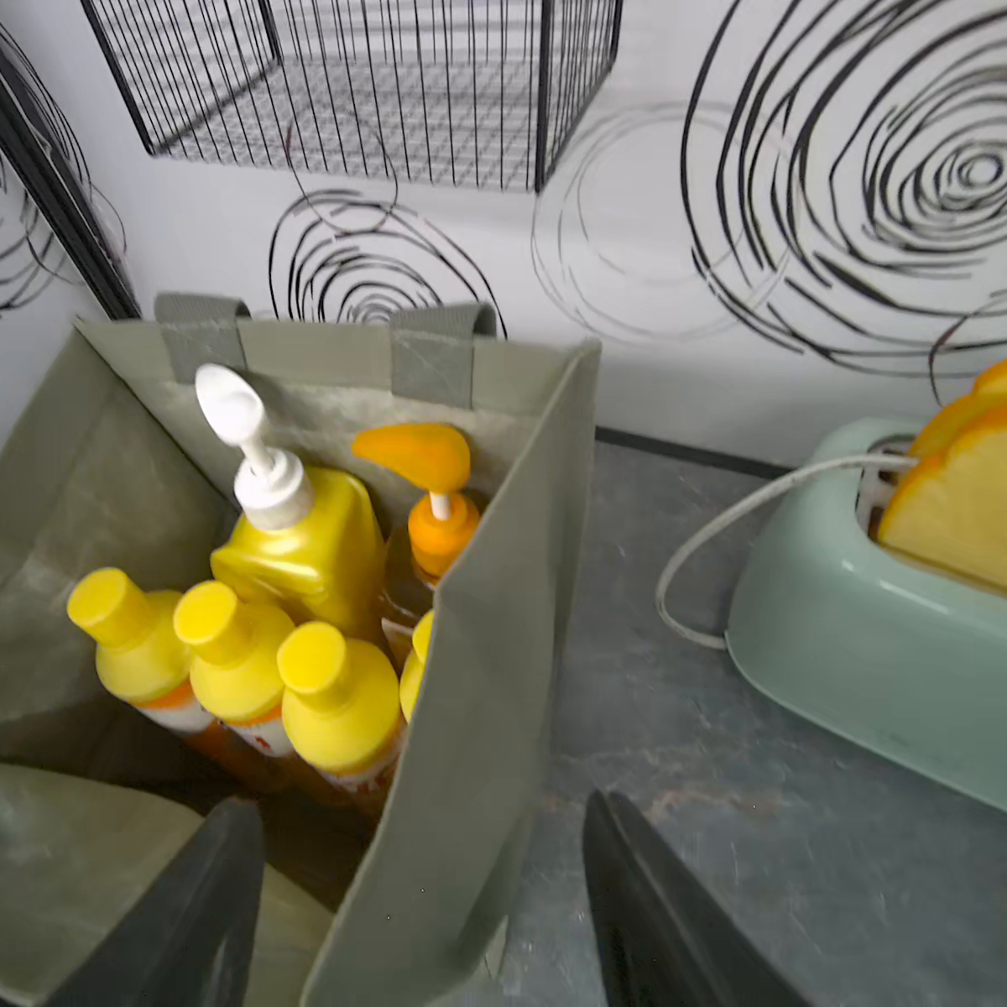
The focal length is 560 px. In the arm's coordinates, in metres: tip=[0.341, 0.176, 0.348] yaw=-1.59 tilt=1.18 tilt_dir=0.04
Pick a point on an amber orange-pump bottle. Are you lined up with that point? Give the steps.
Amber orange-pump bottle: at (438, 531)
Spot straight below the gripper: (500, 969)
Gap right in the image ≈ -0.009 m
Gap up in the image ≈ 0.139 m
Image right, in the arm's axes = (cos(yaw), sin(yaw)) = (cos(-1.59), sin(-1.59)) = (-0.019, -1.000)
Image up, in the arm's axes = (-sin(yaw), cos(yaw)) = (1.000, -0.019)
Move = gap right * image right + gap up * image up = -0.009 * (-0.019, -1.000) + 0.139 * (1.000, -0.019) = (0.139, 0.006) m
Goal = tip + move = (0.341, 0.176) + (0.139, 0.006) = (0.480, 0.182) m
Distance to move = sqrt(0.139^2 + 0.006^2) = 0.139 m
Lined up (within 0.02 m)? 0.139 >= 0.02, so no
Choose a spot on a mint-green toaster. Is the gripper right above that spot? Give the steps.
Mint-green toaster: at (939, 680)
Spot straight below the gripper: (500, 969)
Gap right in the image ≈ 0.245 m
Gap up in the image ≈ 0.108 m
Image right, in the arm's axes = (cos(yaw), sin(yaw)) = (cos(-1.59), sin(-1.59)) = (-0.019, -1.000)
Image up, in the arm's axes = (-sin(yaw), cos(yaw)) = (1.000, -0.019)
Move = gap right * image right + gap up * image up = 0.245 * (-0.019, -1.000) + 0.108 * (1.000, -0.019) = (0.103, -0.247) m
Goal = tip + move = (0.341, 0.176) + (0.103, -0.247) = (0.444, -0.071) m
Distance to move = sqrt(0.103^2 + (-0.247)^2) = 0.268 m
Lined up (within 0.02 m)? 0.268 >= 0.02, so no
